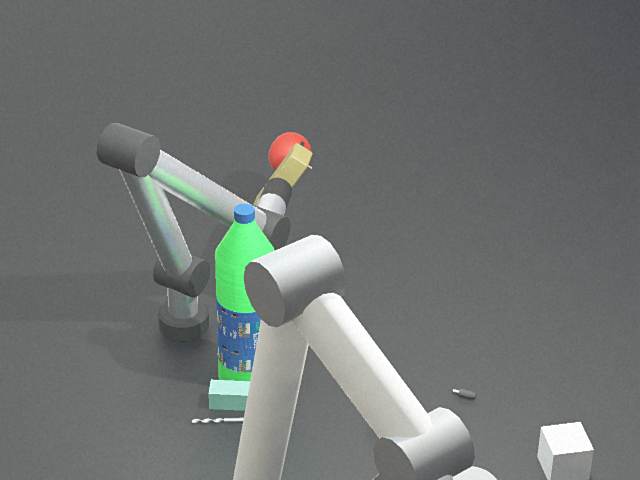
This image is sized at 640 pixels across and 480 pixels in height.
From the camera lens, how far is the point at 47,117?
10.343ft

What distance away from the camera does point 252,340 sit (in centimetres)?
244.5

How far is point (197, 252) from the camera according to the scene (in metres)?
2.80

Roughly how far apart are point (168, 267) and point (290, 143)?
1.174 ft

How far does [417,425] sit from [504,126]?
1.44m

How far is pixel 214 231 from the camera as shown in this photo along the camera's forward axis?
285.0 cm

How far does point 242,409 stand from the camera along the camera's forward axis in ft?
8.09

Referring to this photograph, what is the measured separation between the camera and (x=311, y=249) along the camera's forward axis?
1.77 metres

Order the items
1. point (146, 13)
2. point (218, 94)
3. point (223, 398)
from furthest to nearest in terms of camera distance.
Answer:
point (146, 13) > point (218, 94) > point (223, 398)

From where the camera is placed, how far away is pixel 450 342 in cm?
260.9

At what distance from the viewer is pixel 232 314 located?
2.42 m

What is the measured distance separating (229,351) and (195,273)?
0.487 feet

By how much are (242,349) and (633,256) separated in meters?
0.76

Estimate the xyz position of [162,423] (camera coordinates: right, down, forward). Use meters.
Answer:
(-0.236, 0.275, 2.442)

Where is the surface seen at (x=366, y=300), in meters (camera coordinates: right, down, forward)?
(0.077, 0.100, 2.696)

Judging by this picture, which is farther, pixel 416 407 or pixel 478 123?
pixel 478 123

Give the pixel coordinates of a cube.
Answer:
[565, 452]

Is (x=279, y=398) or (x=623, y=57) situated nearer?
(x=279, y=398)
